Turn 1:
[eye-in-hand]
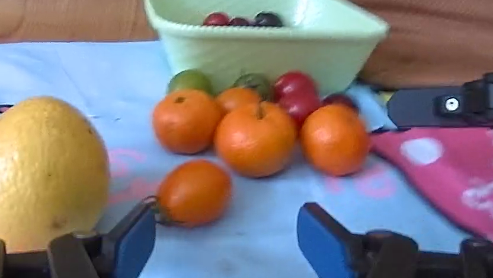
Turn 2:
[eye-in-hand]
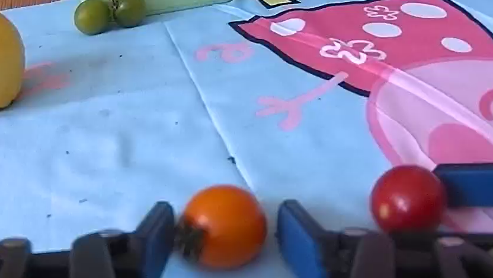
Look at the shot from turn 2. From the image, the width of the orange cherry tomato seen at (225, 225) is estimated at 0.9 inches.
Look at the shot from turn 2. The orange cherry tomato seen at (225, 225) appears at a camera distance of 5.5 inches.
